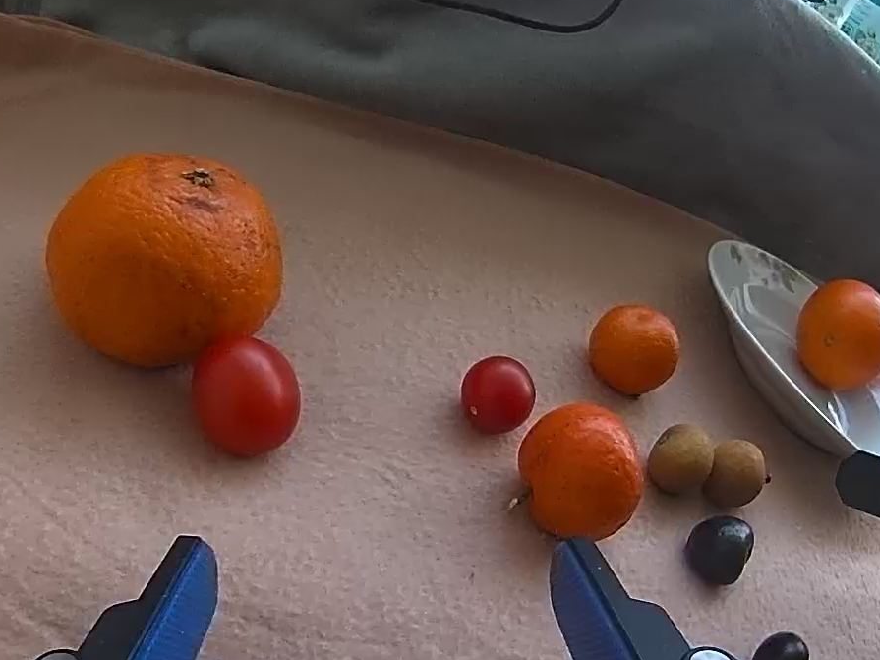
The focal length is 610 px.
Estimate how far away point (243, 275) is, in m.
0.16
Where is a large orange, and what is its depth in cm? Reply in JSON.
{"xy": [163, 255], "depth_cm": 14.7}
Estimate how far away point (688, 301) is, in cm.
30.7
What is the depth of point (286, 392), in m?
0.16
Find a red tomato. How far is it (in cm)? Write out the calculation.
Position in the image: (246, 384)
Opposite edges: (227, 338), (264, 451)
Span in pixels = sqrt((264 - 227)**2 + (451 - 338)**2) = 119 px
Actual span ~ 3.2 cm
Depth = focal length * actual span / span in pixels = 610 * 3.2 / 119 = 16.4 cm
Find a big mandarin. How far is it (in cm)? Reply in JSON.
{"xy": [847, 322], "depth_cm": 26.3}
